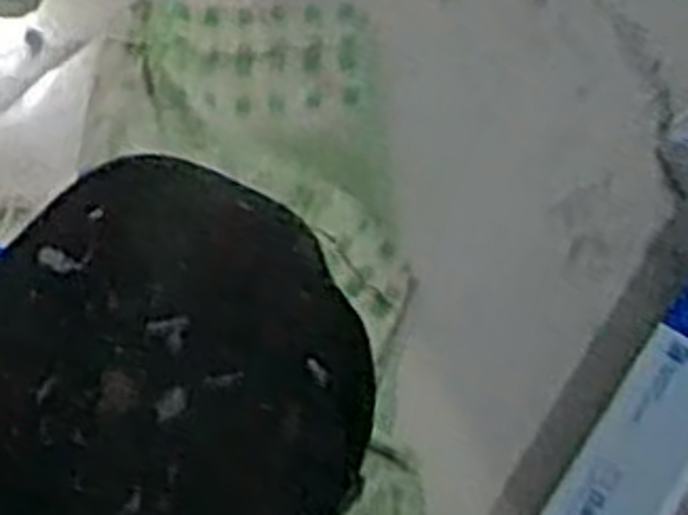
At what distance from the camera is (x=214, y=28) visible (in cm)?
94.2

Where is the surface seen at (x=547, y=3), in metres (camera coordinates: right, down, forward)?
(0.141, -0.176, 1.003)

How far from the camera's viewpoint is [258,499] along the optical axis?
48.5 cm

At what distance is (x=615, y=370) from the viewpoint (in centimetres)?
84.4

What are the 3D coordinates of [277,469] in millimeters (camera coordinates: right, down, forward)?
(-23, 72, 486)

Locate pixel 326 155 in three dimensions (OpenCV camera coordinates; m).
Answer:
(-0.012, -0.067, 0.934)

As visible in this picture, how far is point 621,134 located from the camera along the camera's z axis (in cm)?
95.0

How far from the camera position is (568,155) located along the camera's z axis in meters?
0.960

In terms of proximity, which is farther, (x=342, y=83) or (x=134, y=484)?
(x=342, y=83)

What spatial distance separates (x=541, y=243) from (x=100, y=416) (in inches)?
20.92

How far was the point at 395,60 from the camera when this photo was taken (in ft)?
3.380

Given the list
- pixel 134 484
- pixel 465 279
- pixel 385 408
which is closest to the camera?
pixel 134 484

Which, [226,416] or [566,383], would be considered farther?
[566,383]

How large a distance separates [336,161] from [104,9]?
0.657ft

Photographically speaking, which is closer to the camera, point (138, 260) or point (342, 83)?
point (138, 260)

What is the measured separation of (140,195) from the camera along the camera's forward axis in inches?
19.41

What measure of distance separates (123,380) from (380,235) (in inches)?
17.84

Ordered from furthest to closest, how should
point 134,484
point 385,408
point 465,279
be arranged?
point 465,279 > point 385,408 > point 134,484

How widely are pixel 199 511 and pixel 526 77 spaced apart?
0.586 m

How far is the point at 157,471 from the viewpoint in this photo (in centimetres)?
46.0

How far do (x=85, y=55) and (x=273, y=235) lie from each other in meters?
0.497

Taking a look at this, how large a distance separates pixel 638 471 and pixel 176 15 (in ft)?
1.328

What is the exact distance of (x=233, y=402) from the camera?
47.2 cm
